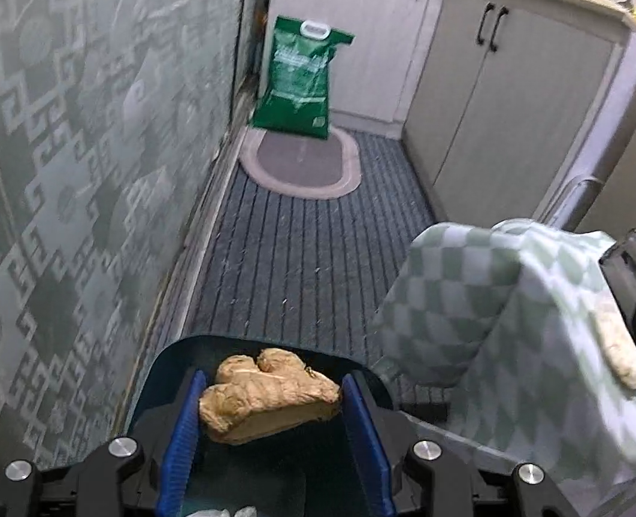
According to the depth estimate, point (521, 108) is 25.5 inches from the camera.
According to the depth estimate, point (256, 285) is 29.0 inches from the camera.
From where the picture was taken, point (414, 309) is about 13.5 inches away.
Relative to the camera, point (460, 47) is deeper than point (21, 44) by 31.7 inches.
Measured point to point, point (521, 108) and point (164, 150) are 27.2 inches apart.
